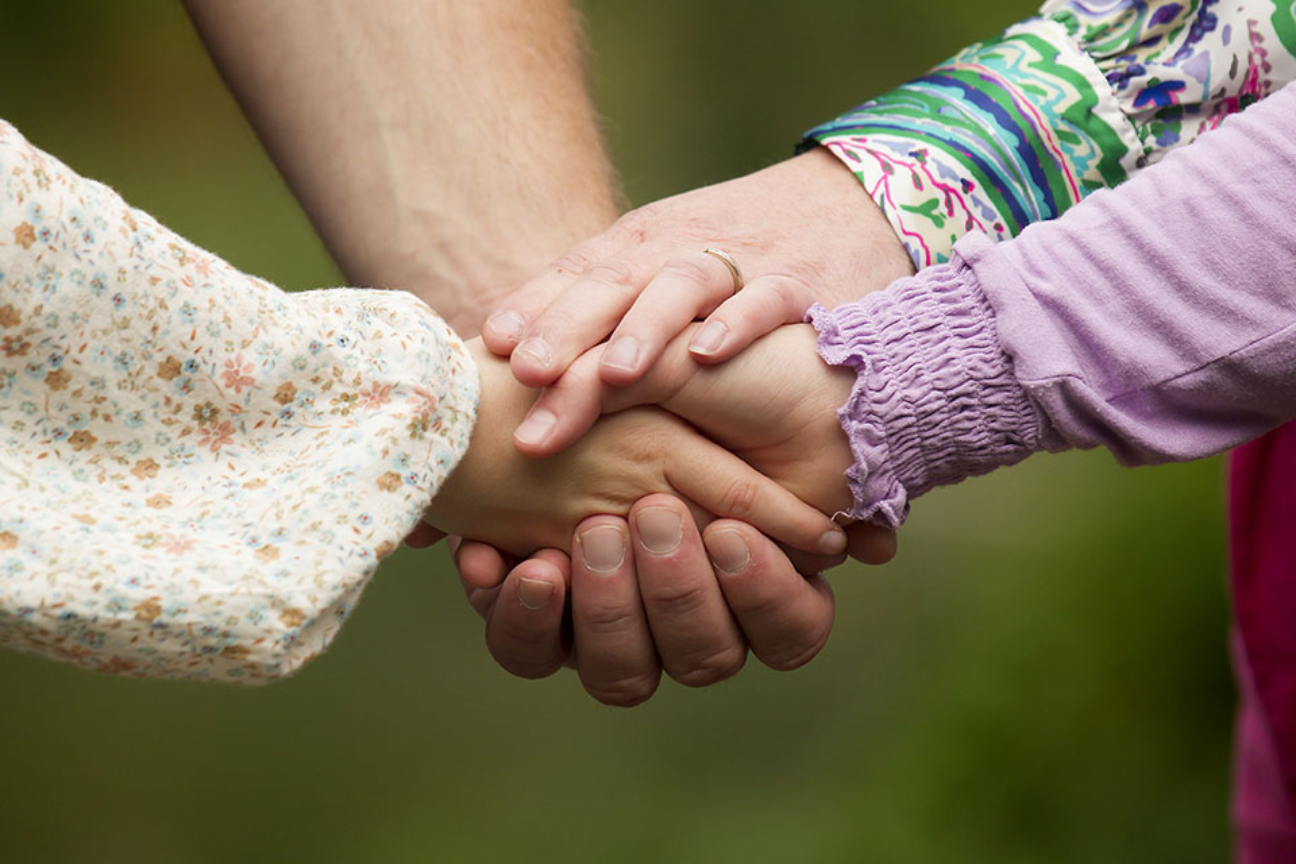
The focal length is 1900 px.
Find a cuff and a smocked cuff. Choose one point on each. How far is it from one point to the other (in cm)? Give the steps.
Cuff: pixel (987, 141), depth ≈ 58.8 cm
Smocked cuff: pixel (925, 390), depth ≈ 52.4 cm
Gap across the image ≈ 8.4 cm
Depth gap = 58.8 - 52.4 = 6.4 cm
Total distance = √(gap across the image² + depth gap²) = √(8.4² + 6.4²) = 10.6 cm
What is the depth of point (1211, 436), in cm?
51.6
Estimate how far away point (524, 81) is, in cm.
67.5
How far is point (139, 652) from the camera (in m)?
0.46
